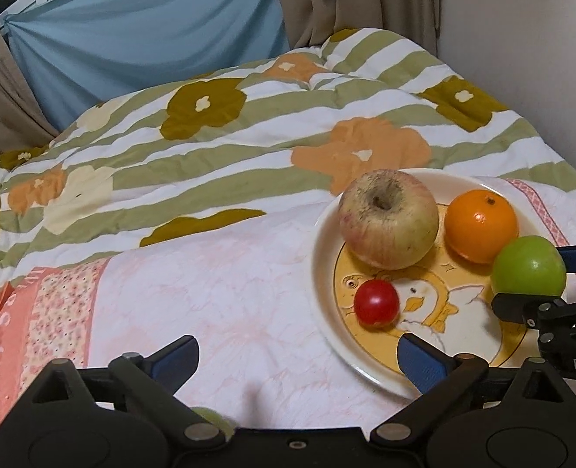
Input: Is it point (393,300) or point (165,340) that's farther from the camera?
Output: Point (165,340) is the more distant one.
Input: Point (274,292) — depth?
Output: It's about 253 mm away.
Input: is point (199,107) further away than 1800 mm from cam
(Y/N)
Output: N.
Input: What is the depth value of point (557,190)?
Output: It's 267 mm away.
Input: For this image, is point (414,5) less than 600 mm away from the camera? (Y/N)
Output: N.
